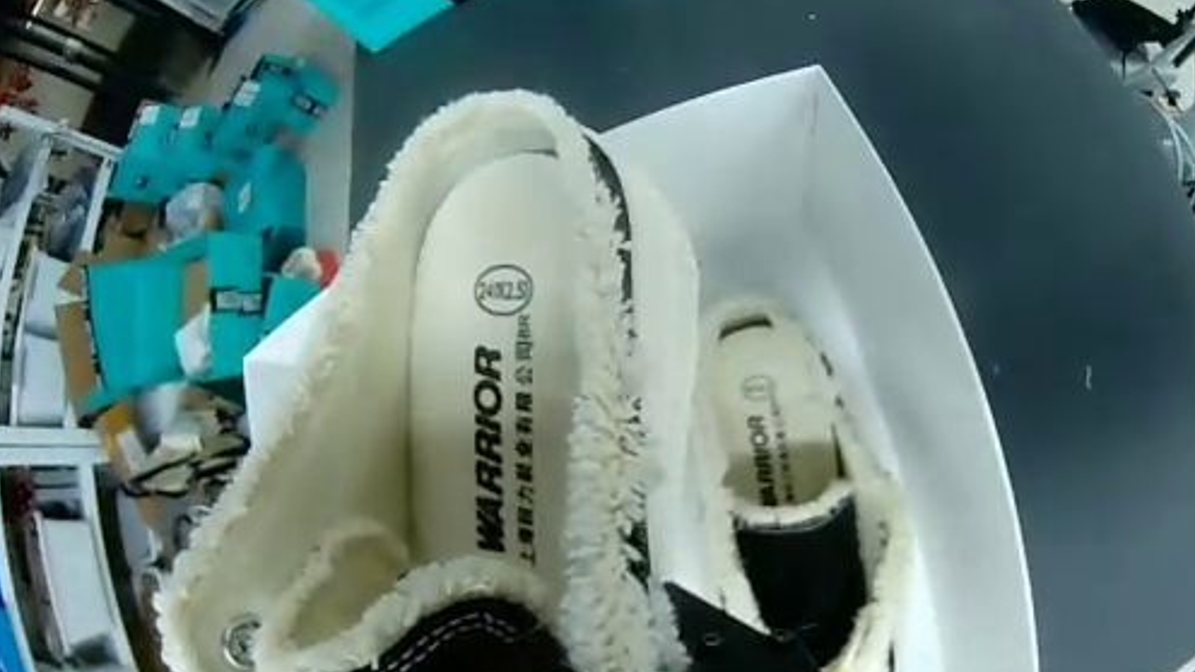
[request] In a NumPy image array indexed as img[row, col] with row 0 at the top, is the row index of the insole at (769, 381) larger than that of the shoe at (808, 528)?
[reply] no
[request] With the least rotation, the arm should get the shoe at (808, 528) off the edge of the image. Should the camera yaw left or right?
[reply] left
